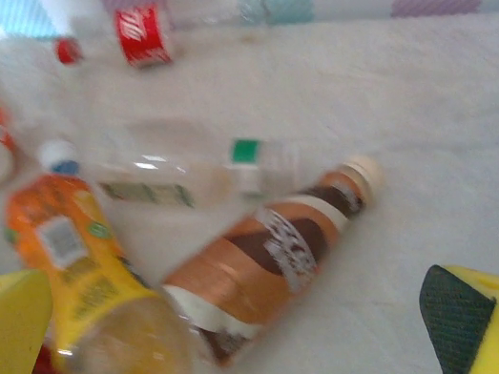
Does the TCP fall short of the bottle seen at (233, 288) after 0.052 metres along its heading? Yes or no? Yes.
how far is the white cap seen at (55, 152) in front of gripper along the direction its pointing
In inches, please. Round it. Roughly 9 inches ahead of the tips.
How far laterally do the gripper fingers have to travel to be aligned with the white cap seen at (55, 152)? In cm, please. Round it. My estimate is 16 centimetres left.
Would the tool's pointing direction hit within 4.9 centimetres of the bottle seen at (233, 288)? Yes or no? No.
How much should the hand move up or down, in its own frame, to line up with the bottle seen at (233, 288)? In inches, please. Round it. Shift 3 inches down.
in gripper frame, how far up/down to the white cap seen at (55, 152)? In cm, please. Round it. Move the gripper 8 centimetres down.
